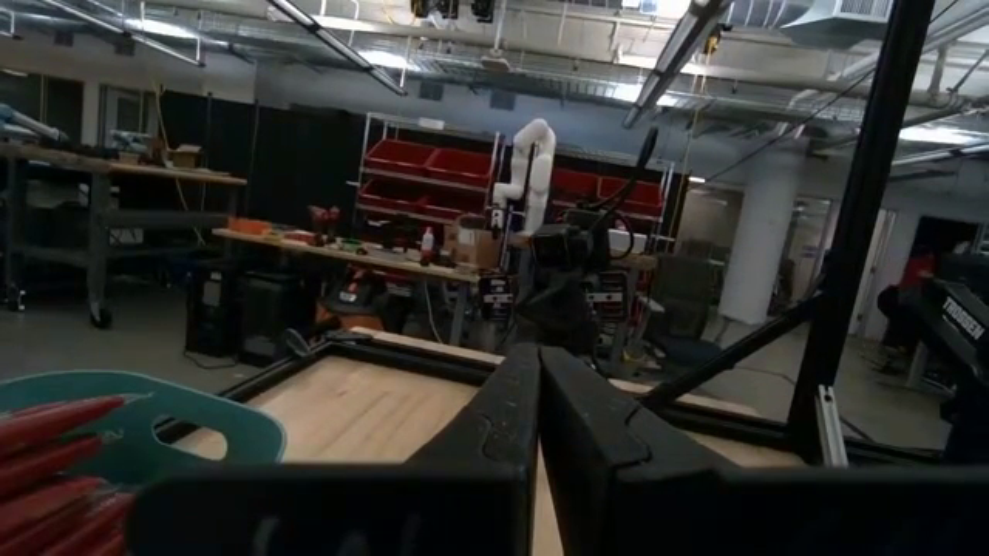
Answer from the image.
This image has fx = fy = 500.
Question: How far is it, along the gripper's heading, from the fingertips to the basket at 135,461?
1. 4.9 cm
2. 11.6 cm
3. 17.9 cm
4. 7.6 cm
Answer: 3

Question: Left of the end effector or right of it, where's the basket at 135,461?
1. right
2. left
Answer: 2

